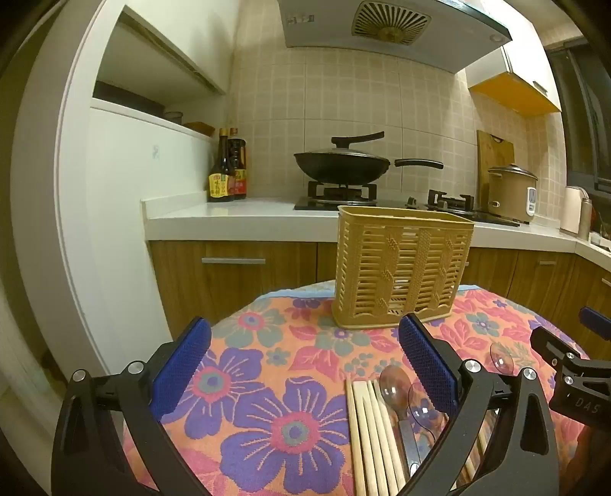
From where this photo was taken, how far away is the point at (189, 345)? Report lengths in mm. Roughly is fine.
86 mm

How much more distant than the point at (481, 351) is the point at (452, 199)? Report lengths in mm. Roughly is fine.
485 mm

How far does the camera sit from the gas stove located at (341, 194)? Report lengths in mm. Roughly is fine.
704 mm

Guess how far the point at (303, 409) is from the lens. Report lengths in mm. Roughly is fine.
170 mm

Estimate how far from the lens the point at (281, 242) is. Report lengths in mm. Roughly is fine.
463 mm

